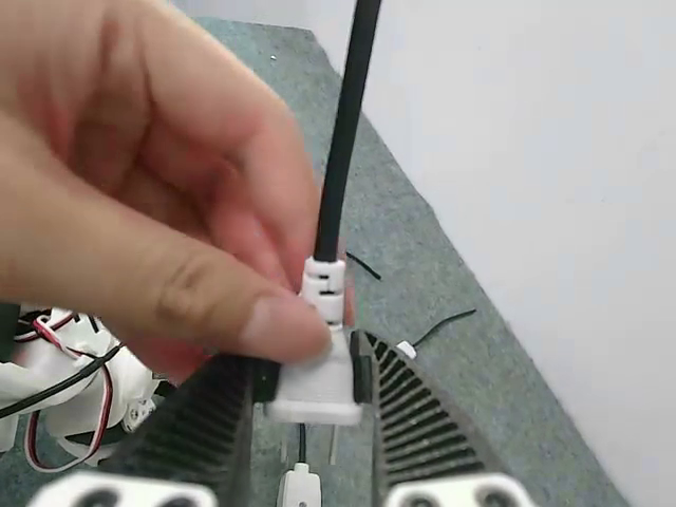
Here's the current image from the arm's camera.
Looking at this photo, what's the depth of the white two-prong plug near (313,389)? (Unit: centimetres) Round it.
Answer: 12 cm
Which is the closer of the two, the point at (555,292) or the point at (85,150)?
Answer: The point at (85,150)
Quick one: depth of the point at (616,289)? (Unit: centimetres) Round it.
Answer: 47 cm
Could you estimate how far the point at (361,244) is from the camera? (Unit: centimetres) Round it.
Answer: 54 cm
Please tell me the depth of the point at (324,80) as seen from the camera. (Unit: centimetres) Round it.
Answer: 68 cm
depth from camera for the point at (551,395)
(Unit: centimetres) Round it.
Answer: 54 cm
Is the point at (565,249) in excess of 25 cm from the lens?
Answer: Yes
